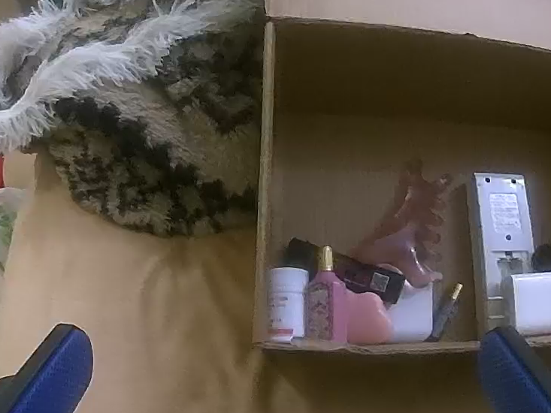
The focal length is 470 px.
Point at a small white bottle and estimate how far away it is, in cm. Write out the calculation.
Pixel: (286, 303)
Opposite edges: (284, 342), (289, 267)
Size in the image = √((289 − 284)² + (342 − 267)²) = 75 px
Actual size ≈ 4.7 cm
Distance from the camera = focal length × actual size ÷ size in the image = 470 × 4.7 ÷ 75 = 29.5 cm
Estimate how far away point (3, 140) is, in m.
0.33
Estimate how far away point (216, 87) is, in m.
0.31
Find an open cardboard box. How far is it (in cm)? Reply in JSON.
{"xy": [456, 100], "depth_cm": 32.9}
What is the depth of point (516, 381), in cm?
8.6
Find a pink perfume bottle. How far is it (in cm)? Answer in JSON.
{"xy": [326, 301], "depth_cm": 27.6}
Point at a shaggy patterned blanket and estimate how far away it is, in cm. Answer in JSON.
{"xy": [140, 100], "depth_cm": 31.0}
